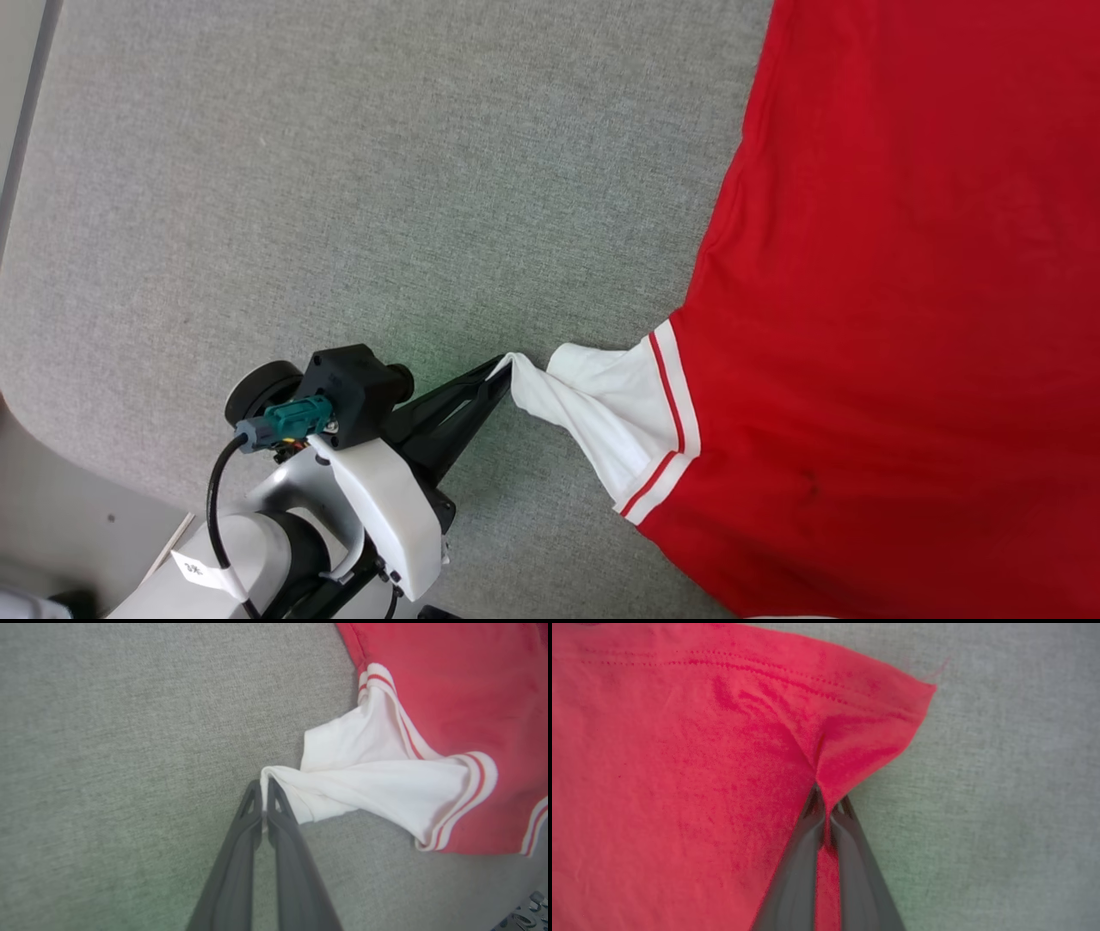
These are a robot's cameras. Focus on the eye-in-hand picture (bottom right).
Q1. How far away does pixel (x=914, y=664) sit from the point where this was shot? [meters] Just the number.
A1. 0.091

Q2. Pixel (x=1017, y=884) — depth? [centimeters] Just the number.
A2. 10.5

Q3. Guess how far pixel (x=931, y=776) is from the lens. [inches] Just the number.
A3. 3.8

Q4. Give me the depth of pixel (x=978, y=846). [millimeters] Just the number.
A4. 99

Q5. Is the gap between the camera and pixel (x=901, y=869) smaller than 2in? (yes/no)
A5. no

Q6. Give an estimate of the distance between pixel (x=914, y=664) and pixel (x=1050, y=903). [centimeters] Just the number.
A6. 15.1

